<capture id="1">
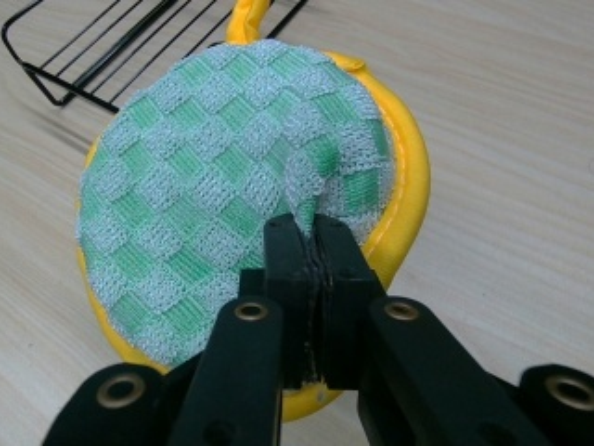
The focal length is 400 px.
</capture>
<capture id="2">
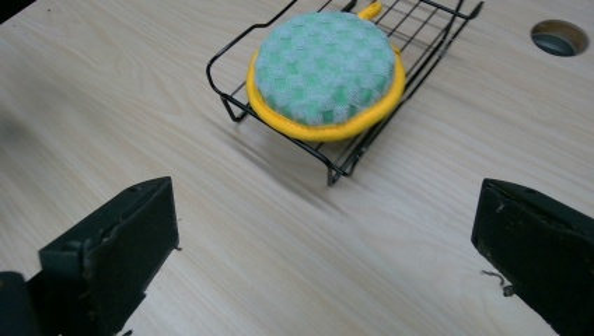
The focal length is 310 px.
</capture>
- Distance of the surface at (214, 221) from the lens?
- 24.6 cm
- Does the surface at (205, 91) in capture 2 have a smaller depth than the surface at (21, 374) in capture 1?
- No
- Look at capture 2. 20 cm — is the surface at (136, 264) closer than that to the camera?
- Yes
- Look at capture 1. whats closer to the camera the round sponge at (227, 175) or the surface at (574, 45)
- The round sponge at (227, 175)
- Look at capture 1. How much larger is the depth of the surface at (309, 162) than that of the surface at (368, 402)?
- 3.3 cm
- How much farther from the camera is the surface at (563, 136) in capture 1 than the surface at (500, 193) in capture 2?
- 17.9 cm
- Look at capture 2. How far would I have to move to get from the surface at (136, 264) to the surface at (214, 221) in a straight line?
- 18.0 cm
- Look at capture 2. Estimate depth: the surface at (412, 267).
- 21.6 cm
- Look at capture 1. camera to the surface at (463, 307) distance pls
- 21.1 cm
